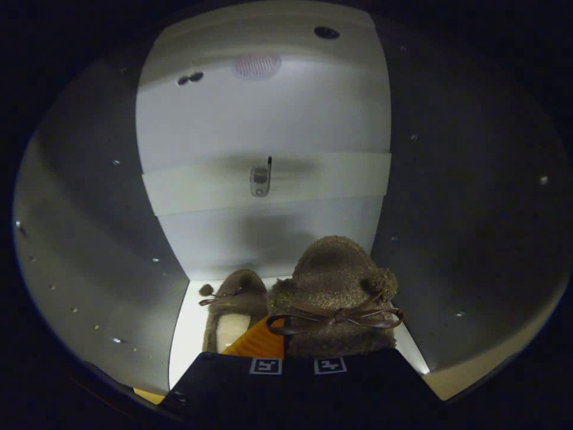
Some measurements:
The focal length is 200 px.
Camera-to-spot at column 301, row 147 range in cm? Answer: About 22.2 cm from the camera.
From where this photo was taken, how far away is the shoe cabinet @ column 264, row 119 in cm? Answer: It's roughly 20.0 cm from the lens.
Which of the spot at column 384, row 228 or the spot at column 436, row 294 is the shorter distance from the camera? Answer: The spot at column 436, row 294, it seems.
How far does the spot at column 376, row 206 lie from the point of view of this shot in cm? Answer: The depth is 27.8 cm.
Quick check: how far is the shoe cabinet @ column 264, row 119 from the spot at column 301, row 147 in cm? Answer: I'd say 5.9 cm.
